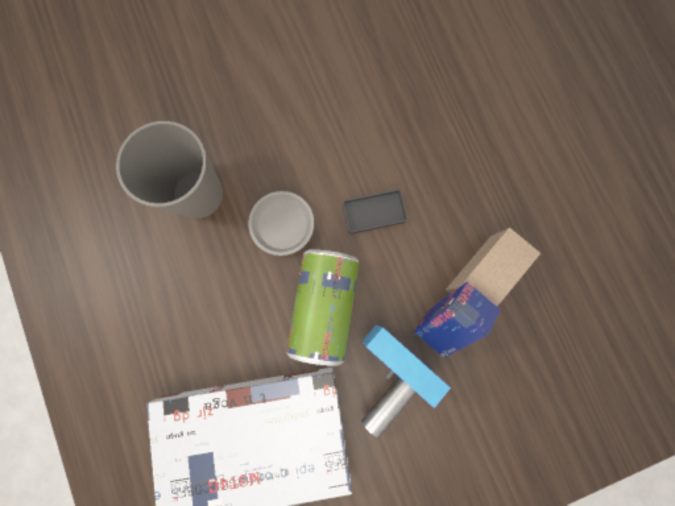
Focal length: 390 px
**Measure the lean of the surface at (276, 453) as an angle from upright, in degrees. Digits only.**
90

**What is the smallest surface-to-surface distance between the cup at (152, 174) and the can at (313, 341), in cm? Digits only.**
12.5

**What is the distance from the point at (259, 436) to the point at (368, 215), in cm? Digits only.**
28.8

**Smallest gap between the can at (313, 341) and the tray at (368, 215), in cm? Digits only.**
3.5

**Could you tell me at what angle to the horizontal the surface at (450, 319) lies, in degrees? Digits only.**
59

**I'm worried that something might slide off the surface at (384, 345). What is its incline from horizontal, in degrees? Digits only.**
0

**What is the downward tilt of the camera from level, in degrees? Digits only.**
82

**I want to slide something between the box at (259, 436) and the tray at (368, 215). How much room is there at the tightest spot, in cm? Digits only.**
16.6

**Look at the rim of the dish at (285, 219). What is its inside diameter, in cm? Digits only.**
7.3

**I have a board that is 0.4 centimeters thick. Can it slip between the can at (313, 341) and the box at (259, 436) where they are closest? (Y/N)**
Y.

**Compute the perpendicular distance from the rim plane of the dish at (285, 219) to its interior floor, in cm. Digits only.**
1.1

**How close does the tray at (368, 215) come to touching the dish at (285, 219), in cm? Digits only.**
3.9

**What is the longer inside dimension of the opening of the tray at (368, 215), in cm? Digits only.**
7.3

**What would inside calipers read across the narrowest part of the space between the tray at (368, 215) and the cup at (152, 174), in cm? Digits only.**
15.2

